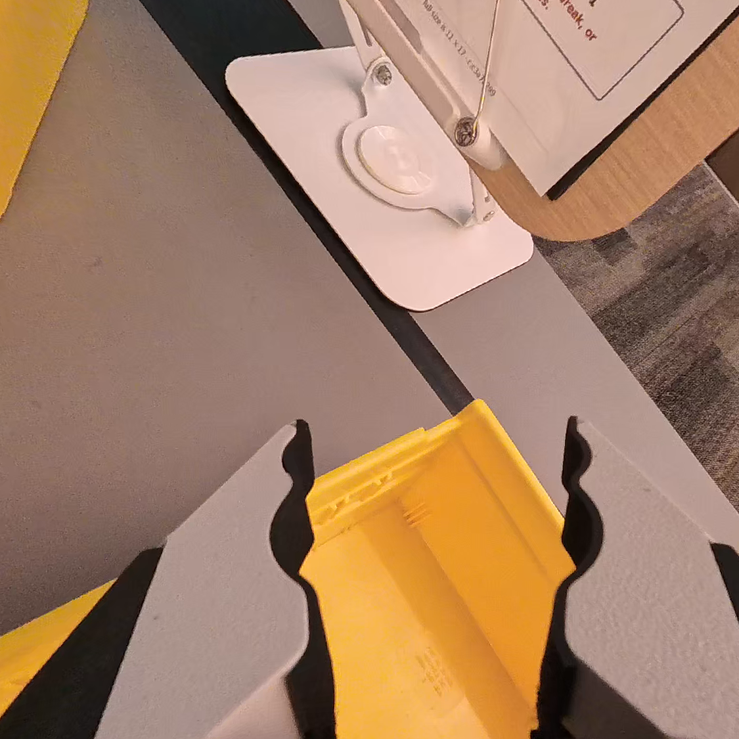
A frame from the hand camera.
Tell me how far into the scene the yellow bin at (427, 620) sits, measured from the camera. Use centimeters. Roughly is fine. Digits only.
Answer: 28
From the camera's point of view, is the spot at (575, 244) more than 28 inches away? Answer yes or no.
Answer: Yes
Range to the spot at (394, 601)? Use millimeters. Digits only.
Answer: 276
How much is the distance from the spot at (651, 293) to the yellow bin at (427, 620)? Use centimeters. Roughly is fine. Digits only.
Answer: 177
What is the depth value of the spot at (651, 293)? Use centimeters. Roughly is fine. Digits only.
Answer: 173
